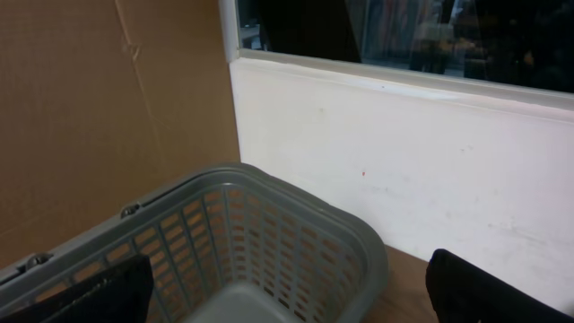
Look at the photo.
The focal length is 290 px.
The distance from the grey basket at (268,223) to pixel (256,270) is 4.9 in.
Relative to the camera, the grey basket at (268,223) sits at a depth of 17.1 in.
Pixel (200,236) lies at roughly 17.9 in from the camera.
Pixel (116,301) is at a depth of 3.0 in.
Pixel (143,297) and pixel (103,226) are 12.3 in apart.
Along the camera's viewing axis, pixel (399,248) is 25.9 in out.
